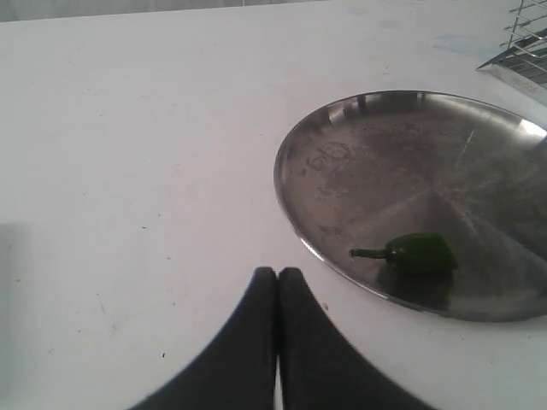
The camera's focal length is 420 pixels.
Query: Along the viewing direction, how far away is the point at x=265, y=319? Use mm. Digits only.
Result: 88
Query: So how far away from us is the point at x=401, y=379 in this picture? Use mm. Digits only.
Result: 226
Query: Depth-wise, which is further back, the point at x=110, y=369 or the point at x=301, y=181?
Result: point at x=301, y=181
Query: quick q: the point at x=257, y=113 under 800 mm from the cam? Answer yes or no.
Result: yes
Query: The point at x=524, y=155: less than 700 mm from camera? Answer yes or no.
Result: yes
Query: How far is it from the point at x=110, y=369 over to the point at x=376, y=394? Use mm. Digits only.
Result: 205
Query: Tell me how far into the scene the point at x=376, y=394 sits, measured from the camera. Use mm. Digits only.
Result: 63
